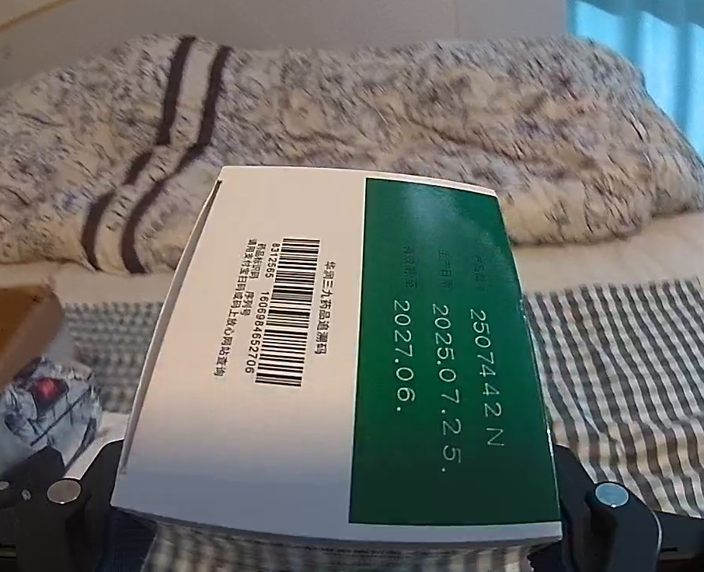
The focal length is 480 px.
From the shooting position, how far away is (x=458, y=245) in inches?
4.36

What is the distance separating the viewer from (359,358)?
0.089 m

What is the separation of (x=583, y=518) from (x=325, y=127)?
2.972 feet

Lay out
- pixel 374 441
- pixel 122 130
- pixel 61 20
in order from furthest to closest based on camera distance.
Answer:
pixel 61 20
pixel 122 130
pixel 374 441

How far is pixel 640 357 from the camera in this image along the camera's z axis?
0.438 meters

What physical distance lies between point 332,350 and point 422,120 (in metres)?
0.851

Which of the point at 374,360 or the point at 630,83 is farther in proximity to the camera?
the point at 630,83

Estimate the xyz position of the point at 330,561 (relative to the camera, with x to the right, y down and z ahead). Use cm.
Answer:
(-0.4, 5.4, 8.3)

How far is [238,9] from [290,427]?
57.24 inches

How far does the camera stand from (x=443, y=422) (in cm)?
8.1

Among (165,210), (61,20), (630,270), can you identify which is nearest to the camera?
(630,270)

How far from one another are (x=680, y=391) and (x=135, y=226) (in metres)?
0.790

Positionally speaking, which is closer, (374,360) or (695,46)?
(374,360)

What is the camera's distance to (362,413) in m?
0.082

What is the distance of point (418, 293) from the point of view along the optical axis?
0.100 m

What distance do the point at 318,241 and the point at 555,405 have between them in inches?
14.43

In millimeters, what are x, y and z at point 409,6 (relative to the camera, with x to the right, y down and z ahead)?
(167, -787, 1188)

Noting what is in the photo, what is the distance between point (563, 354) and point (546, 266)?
0.173m

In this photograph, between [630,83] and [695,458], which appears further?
[630,83]

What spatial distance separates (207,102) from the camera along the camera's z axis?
3.211 ft

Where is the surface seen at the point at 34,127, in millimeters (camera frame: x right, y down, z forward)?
(-714, -354, 867)

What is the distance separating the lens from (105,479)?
0.077 meters

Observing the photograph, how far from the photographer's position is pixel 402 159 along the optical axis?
783mm
